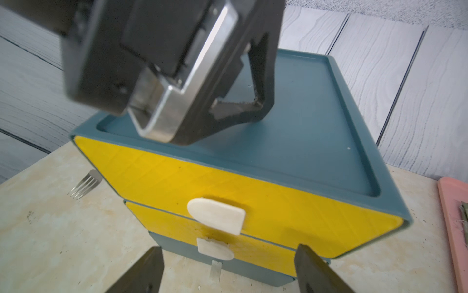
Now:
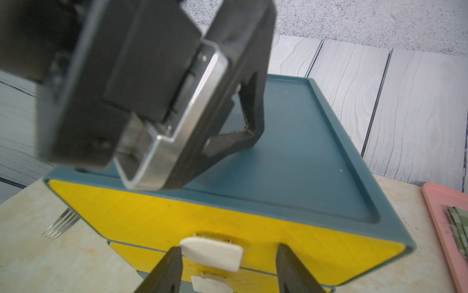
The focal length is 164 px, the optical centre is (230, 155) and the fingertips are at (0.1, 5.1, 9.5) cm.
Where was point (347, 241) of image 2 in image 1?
[345, 212]
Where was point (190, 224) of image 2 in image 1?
[198, 188]
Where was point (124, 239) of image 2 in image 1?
[138, 200]
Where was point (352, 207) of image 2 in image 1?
[355, 182]
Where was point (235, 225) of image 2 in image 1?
[239, 191]
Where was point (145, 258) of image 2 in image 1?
[156, 220]
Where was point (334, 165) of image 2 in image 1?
[342, 144]
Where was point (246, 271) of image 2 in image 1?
[247, 238]
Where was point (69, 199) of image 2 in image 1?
[92, 157]
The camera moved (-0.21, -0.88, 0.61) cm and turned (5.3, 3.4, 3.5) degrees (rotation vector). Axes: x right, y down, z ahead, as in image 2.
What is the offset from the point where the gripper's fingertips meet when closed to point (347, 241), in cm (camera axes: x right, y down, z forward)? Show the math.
Match in image 1: (345, 212)
Lens distortion: small, but non-square pixels can throw off triangulation
Estimated depth ≈ 7.7 cm
Right of the camera ≈ 5.5 cm
Down from the camera ≈ 3.8 cm
From the fingertips = (right, down, depth) - fingertips = (5.5, 3.8, 7.7) - (0.1, 5.1, 9.5) = (5.4, -1.3, -1.8) cm
Between the fingers? no
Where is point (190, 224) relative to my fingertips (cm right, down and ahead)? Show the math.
Match in image 1: (198, 188)
Lens distortion: small, but non-square pixels can throw off triangulation
Estimated depth ≈ 9.4 cm
Right of the camera ≈ -2.3 cm
Down from the camera ≈ 3.7 cm
From the fingertips = (right, down, depth) - fingertips = (-2.3, 3.7, 9.4) - (0.1, 5.1, 9.5) = (-2.4, -1.4, -0.1) cm
Between the fingers? maybe
